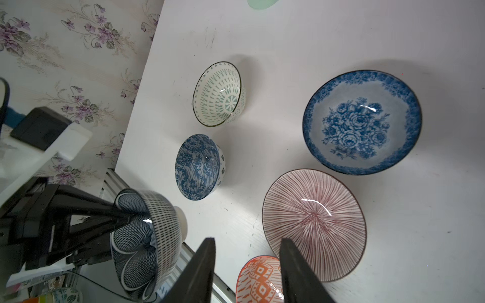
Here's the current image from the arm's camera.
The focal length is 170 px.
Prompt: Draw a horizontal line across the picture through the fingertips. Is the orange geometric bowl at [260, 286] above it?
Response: no

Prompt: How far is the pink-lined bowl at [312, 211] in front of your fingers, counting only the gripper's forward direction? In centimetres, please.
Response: 11.4

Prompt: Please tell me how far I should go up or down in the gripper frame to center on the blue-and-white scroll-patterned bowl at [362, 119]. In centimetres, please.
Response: up by 1.9

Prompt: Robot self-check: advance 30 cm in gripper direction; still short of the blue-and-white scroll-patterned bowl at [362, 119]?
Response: no

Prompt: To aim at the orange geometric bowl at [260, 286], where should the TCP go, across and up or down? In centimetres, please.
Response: right by 2.5 and down by 20.9

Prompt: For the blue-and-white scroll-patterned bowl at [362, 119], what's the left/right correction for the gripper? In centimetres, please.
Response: right by 16.2

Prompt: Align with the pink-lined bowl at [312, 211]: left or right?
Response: right

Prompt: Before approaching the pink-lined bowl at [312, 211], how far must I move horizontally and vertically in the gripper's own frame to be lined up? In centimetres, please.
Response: right by 9.4 and down by 8.8

